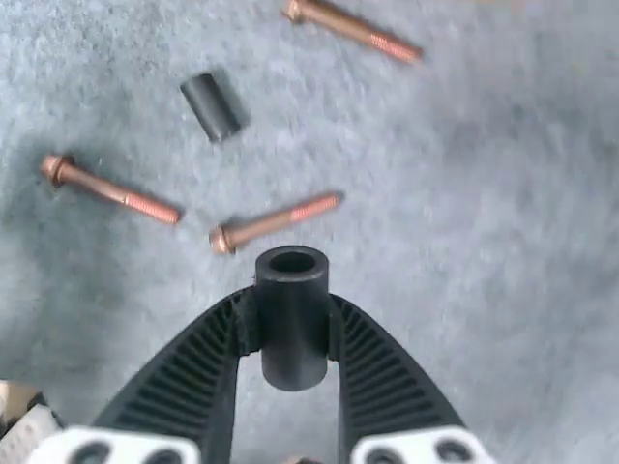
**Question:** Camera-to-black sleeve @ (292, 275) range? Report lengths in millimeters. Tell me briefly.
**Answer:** It's roughly 115 millimeters from the lens.

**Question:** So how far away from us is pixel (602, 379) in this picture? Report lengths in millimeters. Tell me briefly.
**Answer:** About 268 millimeters from the camera.

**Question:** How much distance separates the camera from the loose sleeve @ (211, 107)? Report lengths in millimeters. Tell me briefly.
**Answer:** Close to 223 millimeters.

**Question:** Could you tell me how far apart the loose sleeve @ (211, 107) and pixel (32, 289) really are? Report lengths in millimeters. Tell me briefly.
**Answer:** approx 157 millimeters

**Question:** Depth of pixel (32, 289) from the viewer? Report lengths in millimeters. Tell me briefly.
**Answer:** About 261 millimeters.

